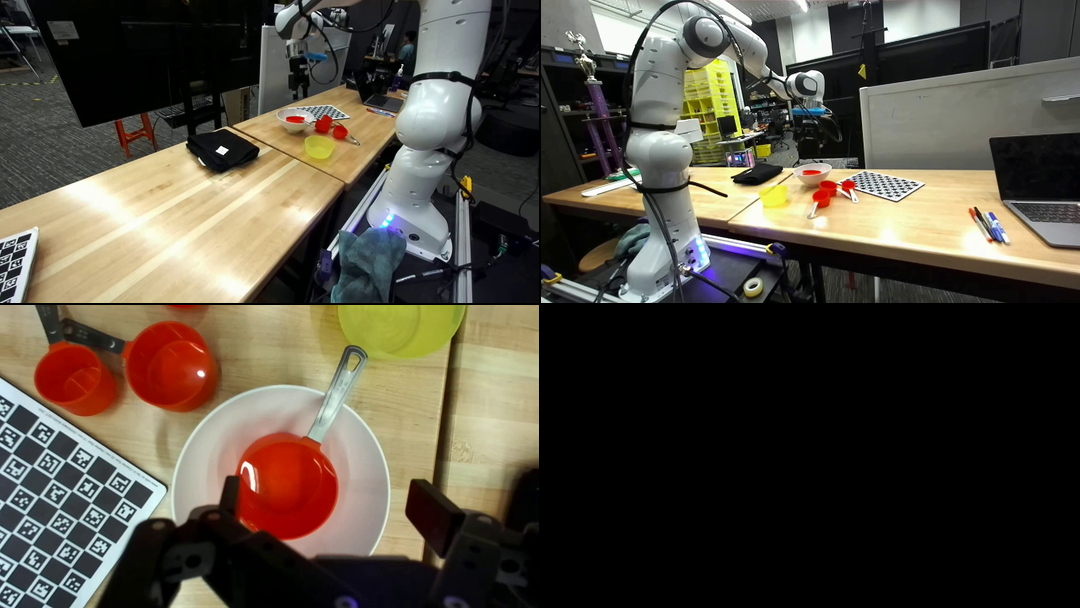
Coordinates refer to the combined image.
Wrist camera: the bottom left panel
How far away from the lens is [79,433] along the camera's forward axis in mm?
287

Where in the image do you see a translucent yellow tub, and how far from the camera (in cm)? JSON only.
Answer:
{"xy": [396, 326], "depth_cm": 32.8}

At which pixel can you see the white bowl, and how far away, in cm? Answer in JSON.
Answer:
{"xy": [364, 473], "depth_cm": 26.9}

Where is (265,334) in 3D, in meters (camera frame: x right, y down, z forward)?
(-0.005, -0.123, 0.309)

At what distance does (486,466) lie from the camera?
35.2 cm

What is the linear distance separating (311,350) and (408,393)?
11.6 cm

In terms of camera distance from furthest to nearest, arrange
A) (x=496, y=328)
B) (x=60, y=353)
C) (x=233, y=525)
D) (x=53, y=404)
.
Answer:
(x=496, y=328)
(x=53, y=404)
(x=60, y=353)
(x=233, y=525)

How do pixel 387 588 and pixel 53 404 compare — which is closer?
pixel 387 588

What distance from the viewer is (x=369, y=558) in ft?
0.32

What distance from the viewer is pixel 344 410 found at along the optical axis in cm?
25.0

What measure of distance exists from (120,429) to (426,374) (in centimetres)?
32.2

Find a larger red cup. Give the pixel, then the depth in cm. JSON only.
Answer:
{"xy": [170, 369], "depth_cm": 29.6}

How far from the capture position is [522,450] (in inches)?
14.07

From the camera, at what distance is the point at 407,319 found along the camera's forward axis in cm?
32.9

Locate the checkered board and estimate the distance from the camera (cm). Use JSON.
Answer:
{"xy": [64, 515], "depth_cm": 29.1}

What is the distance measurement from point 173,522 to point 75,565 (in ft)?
0.83

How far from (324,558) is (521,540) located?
0.07m

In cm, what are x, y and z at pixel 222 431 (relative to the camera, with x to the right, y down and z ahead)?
(-4.1, -2.1, 25.8)

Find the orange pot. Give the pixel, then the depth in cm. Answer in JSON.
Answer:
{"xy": [290, 486], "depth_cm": 29.2}

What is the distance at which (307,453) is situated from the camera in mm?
282

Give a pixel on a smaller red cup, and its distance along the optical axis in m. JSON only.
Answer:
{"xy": [76, 381], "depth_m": 0.285}

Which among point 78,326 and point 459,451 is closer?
point 78,326

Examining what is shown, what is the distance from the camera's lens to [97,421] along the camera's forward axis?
293mm
